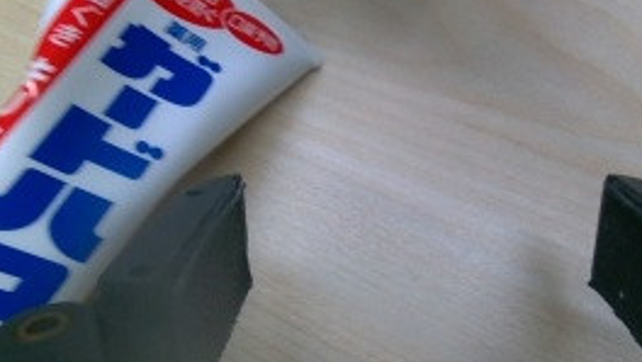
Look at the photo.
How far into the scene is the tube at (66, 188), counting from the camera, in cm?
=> 9.9 cm.
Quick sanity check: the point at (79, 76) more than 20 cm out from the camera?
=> No.
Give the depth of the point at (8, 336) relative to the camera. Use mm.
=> 63 mm.
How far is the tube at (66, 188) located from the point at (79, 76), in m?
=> 0.020 m.
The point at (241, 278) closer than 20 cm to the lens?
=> Yes.
